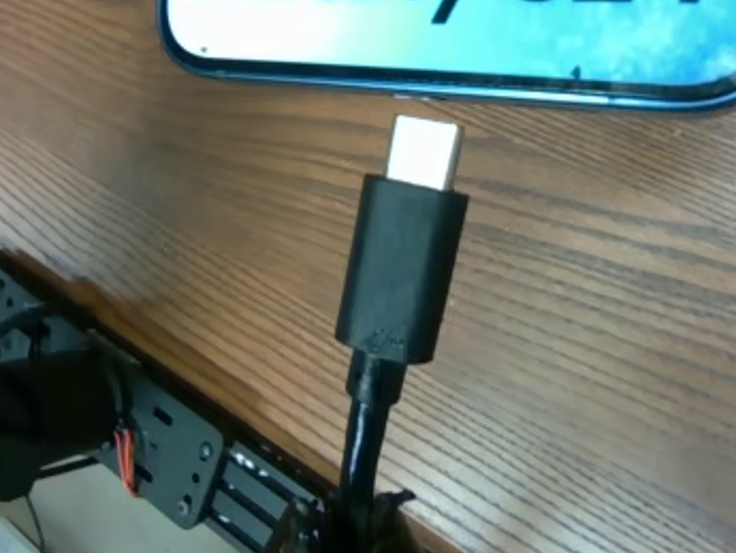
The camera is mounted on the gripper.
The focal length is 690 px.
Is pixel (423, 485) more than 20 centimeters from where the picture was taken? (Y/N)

Y

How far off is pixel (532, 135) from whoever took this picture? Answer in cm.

Around 32.1 centimeters

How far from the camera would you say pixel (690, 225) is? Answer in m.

Around 0.293 meters

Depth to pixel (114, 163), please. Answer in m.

Around 0.444 meters

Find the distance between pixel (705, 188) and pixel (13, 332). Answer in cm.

Around 41.3 centimeters

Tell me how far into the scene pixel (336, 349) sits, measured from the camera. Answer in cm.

Around 37.6 centimeters

